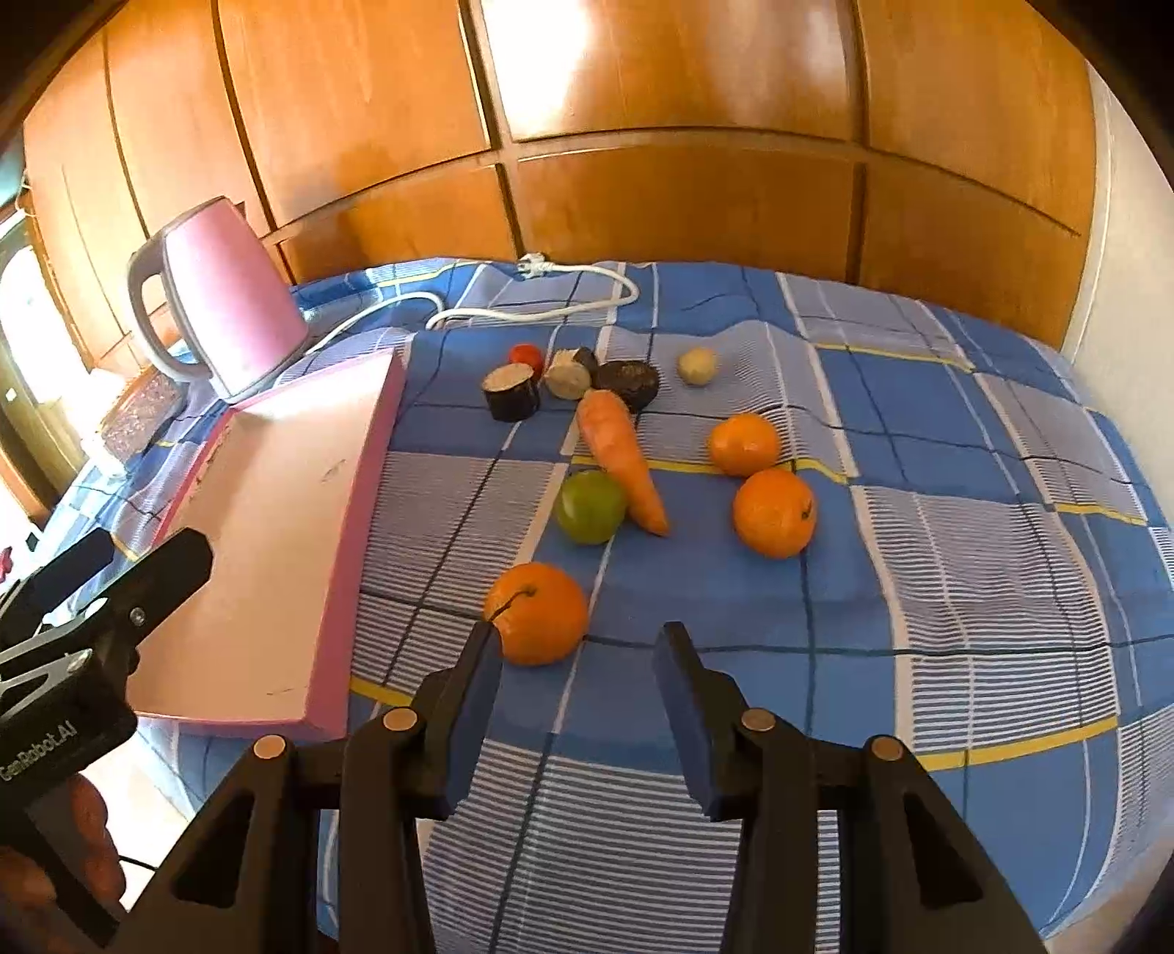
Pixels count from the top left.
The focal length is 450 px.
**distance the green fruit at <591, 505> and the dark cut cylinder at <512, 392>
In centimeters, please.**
11.4 centimeters

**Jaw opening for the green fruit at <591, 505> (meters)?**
0.031 meters

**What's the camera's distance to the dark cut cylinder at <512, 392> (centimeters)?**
27.3 centimeters

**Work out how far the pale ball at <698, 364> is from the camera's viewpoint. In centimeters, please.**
27.7 centimeters

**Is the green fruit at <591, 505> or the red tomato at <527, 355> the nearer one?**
The green fruit

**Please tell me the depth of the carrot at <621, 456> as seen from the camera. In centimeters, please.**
21.9 centimeters

